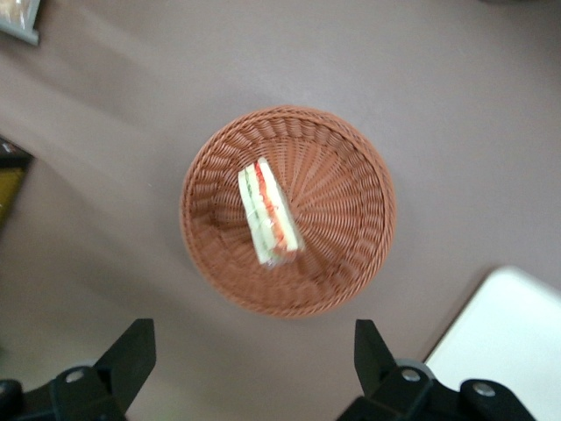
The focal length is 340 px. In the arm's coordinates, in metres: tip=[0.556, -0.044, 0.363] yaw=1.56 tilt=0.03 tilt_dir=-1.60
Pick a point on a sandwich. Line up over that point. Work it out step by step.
Sandwich: at (269, 211)
Going straight down, the gripper lands at: (277, 224)
Error right in the picture ≈ -0.010 m
Error up in the picture ≈ 0.014 m
Picture right, in the arm's axes = (cos(yaw), sin(yaw)) = (cos(1.56), sin(1.56)) = (0.011, 1.000)
Picture up, in the arm's axes = (-sin(yaw), cos(yaw)) = (-1.000, 0.011)
Move = error right × picture right + error up × picture up = -0.010 × (0.011, 1.000) + 0.014 × (-1.000, 0.011) = (-0.014, -0.010) m
Goal = tip + move = (0.556, -0.044) + (-0.014, -0.010) = (0.542, -0.054) m
Distance to move = √((-0.014)² + (-0.010)²) = 0.017 m
Already lined up (within 0.02 m)? 0.017 < 0.02, so yes
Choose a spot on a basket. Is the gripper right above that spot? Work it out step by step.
Basket: at (351, 262)
Going straight down, the gripper lands at: (277, 224)
Error right in the picture ≈ 0.104 m
Error up in the picture ≈ -0.074 m
Picture right, in the arm's axes = (cos(yaw), sin(yaw)) = (cos(1.56), sin(1.56)) = (0.011, 1.000)
Picture up, in the arm's axes = (-sin(yaw), cos(yaw)) = (-1.000, 0.011)
Move = error right × picture right + error up × picture up = 0.104 × (0.011, 1.000) + (-0.074) × (-1.000, 0.011) = (0.075, 0.103) m
Goal = tip + move = (0.556, -0.044) + (0.075, 0.103) = (0.631, 0.059) m
Distance to move = √(0.075² + 0.103²) = 0.127 m
Lined up (within 0.02 m)? 0.127 ≥ 0.02, so no
